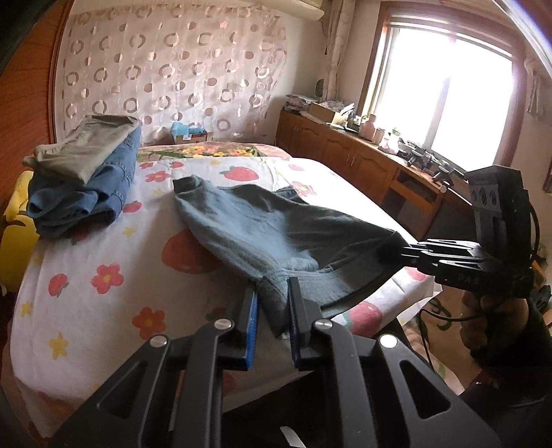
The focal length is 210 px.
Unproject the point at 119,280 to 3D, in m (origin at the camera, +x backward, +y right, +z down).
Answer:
(-0.181, -0.169, 0.056)

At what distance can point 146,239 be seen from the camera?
0.238 meters

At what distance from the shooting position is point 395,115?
1.534 m

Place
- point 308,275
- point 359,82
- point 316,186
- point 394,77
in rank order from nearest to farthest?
point 308,275 < point 316,186 < point 394,77 < point 359,82

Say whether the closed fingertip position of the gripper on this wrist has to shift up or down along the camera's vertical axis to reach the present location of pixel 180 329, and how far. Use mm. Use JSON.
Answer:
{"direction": "down", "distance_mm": 56}

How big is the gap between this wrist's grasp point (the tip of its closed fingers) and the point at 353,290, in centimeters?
8.2

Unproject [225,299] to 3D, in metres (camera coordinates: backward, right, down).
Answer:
(-0.200, -0.049, 0.071)

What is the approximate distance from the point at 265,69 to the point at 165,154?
1.417 m

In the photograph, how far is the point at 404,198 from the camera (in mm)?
1509

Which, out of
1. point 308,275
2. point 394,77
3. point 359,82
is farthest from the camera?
point 359,82

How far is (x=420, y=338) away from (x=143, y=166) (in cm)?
84.5

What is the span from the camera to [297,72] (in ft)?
6.199

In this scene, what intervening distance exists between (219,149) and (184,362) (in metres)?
1.444

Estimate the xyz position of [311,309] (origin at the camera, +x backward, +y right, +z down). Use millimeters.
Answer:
(-90, 17, 36)

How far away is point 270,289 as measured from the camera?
0.118 m

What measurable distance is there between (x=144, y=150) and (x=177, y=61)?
3.280 ft

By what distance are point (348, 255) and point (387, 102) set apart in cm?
210.7

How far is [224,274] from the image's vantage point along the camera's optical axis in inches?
8.89

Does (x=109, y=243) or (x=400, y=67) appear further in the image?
(x=400, y=67)

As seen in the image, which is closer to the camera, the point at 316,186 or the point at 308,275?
the point at 308,275

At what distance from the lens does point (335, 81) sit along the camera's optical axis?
177.4cm

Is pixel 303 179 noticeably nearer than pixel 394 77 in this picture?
Yes

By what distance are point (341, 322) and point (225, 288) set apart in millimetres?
128

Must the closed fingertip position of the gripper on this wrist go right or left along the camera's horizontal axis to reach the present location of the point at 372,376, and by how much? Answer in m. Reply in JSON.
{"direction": "right", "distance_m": 0.036}

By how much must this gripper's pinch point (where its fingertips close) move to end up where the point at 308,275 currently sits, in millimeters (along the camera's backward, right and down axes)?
(-44, 29, 4)

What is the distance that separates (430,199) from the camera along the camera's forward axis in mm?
1052

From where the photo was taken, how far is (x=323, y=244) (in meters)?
0.228
